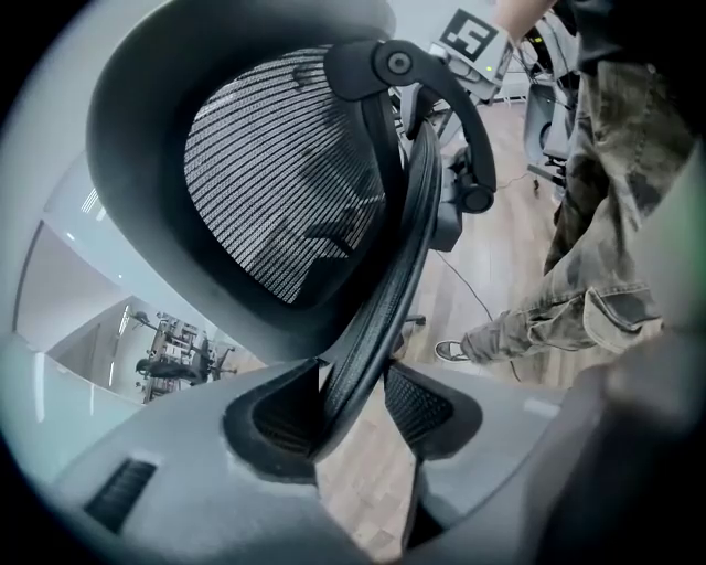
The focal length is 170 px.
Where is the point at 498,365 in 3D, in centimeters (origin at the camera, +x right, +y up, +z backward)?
(67.5, -39.9, -57.9)

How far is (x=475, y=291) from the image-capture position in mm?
802

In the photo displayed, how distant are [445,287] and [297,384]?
102.7cm

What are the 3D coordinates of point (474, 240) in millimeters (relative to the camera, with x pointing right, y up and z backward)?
(800, 266, -936)

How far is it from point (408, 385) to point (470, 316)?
3.039 feet

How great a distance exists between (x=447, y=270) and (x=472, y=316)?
1.057 ft

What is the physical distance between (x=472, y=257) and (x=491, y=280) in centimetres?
19.3

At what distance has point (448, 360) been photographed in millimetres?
716

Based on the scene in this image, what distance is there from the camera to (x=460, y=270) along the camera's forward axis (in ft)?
2.984

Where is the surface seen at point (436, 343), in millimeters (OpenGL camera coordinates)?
(442, -337, -801)

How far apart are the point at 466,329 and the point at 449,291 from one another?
237 millimetres

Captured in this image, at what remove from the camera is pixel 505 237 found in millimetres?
815

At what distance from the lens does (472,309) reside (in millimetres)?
771

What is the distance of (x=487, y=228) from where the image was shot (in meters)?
0.915

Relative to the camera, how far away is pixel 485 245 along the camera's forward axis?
877mm

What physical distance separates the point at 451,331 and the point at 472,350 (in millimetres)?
183

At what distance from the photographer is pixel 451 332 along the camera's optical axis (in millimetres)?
782

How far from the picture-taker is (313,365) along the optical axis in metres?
0.085
